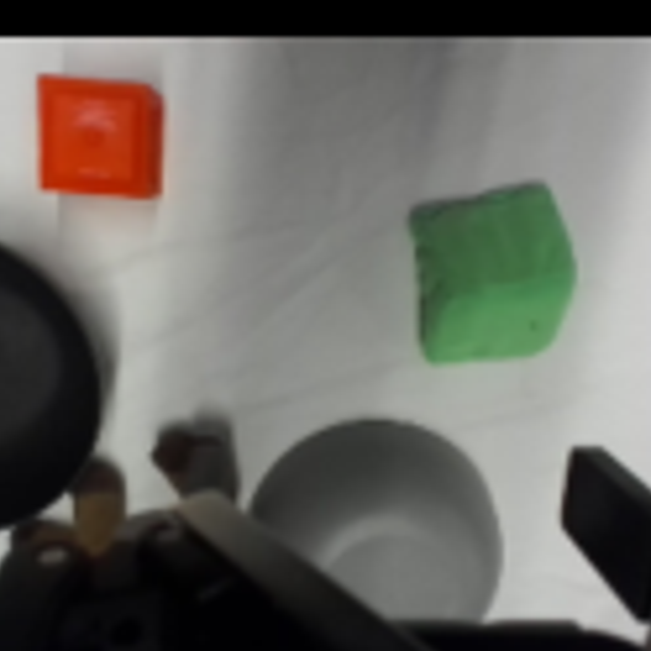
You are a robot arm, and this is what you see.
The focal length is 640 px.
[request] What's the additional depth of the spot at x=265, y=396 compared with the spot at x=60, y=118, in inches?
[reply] Something like 3.4in.
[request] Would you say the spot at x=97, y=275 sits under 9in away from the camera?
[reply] no
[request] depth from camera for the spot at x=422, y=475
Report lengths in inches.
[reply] The spot at x=422, y=475 sits about 15.5in away.
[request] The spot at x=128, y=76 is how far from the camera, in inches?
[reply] Depth: 14.5in.
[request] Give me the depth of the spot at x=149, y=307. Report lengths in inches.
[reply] Close to 15.5in.
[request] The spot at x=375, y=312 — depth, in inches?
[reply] About 16.1in from the camera.
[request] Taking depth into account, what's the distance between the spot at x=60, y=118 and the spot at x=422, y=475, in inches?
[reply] About 11.4in.
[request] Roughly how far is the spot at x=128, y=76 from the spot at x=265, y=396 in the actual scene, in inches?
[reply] Roughly 8.2in in a straight line.
